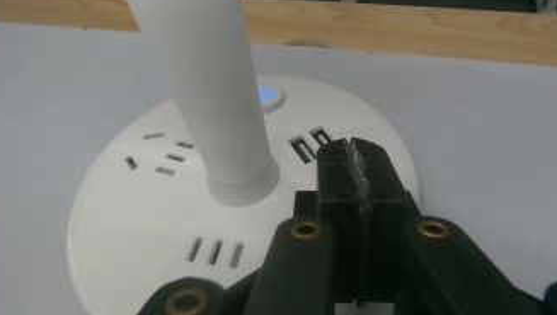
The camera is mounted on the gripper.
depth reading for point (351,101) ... 14.7 centimetres
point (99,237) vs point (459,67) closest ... point (99,237)
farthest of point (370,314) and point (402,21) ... point (402,21)
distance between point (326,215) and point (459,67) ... 16.6 centimetres
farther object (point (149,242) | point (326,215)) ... point (149,242)
